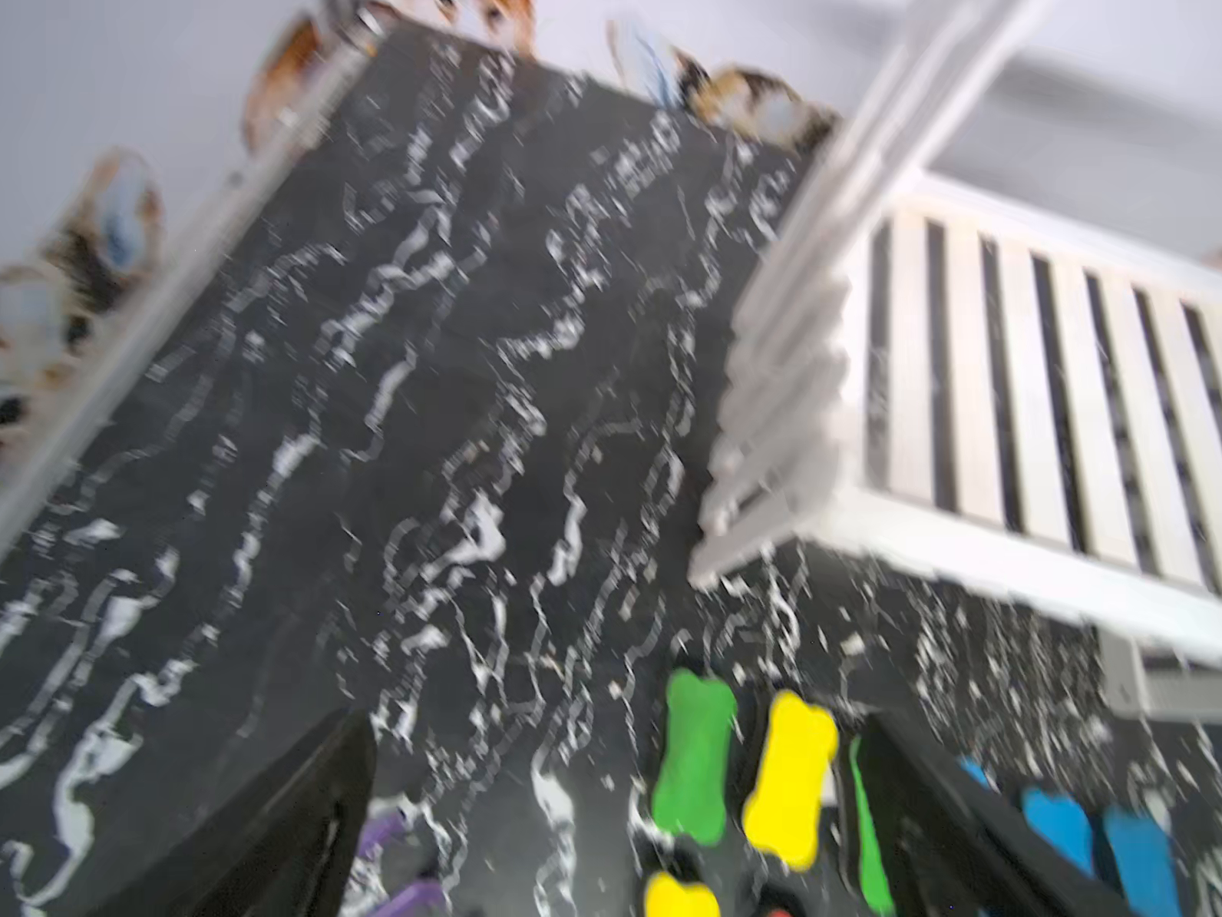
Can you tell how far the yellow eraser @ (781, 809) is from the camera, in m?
0.268m
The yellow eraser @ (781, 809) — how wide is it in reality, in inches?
1.4in
